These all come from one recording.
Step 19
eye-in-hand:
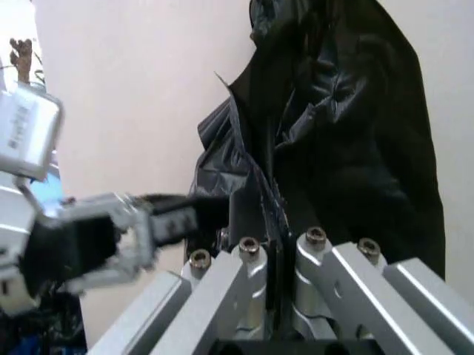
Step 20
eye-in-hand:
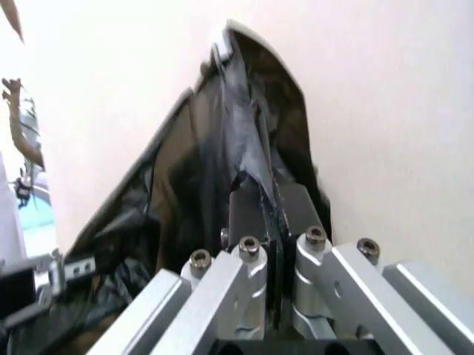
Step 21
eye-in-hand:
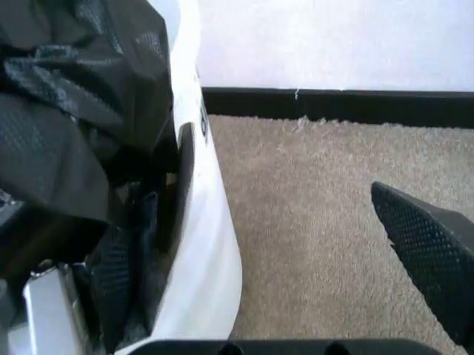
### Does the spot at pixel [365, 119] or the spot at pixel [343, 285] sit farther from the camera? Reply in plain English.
Of the pair the spot at pixel [365, 119] and the spot at pixel [343, 285], the one farther out is the spot at pixel [365, 119].

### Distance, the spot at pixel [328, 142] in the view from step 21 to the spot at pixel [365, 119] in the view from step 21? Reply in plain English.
The spot at pixel [328, 142] in the view from step 21 and the spot at pixel [365, 119] in the view from step 21 sit about 7.7 centimetres from each other.

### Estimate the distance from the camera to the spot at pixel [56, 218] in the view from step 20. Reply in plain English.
Seen from the camera, the spot at pixel [56, 218] in the view from step 20 lies at a depth of 62.6 centimetres.

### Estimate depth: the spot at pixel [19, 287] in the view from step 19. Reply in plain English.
The spot at pixel [19, 287] in the view from step 19 sits 14.7 centimetres from the camera.

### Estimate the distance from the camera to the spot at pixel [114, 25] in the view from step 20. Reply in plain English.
Relative to the camera, the spot at pixel [114, 25] in the view from step 20 sits at a depth of 45.0 centimetres.

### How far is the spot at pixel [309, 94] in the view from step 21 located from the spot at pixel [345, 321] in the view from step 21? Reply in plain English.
The estimated distance from the spot at pixel [345, 321] in the view from step 21 to the spot at pixel [309, 94] in the view from step 21 is 29.5 centimetres.

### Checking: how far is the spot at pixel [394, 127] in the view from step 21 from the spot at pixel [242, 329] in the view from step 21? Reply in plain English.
The estimated distance from the spot at pixel [242, 329] in the view from step 21 to the spot at pixel [394, 127] in the view from step 21 is 37.2 centimetres.

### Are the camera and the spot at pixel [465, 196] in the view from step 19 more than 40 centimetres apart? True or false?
False

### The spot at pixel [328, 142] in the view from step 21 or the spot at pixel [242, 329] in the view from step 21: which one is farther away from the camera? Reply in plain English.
From the camera's viewpoint, the farther of the spot at pixel [328, 142] in the view from step 21 and the spot at pixel [242, 329] in the view from step 21 is the spot at pixel [328, 142] in the view from step 21.

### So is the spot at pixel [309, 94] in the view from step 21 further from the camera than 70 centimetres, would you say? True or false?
False

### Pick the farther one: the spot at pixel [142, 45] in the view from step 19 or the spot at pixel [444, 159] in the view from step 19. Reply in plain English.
Of the two, the spot at pixel [142, 45] in the view from step 19 and the spot at pixel [444, 159] in the view from step 19, the farther is the spot at pixel [142, 45] in the view from step 19.

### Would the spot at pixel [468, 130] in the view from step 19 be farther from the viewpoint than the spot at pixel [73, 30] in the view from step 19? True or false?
False

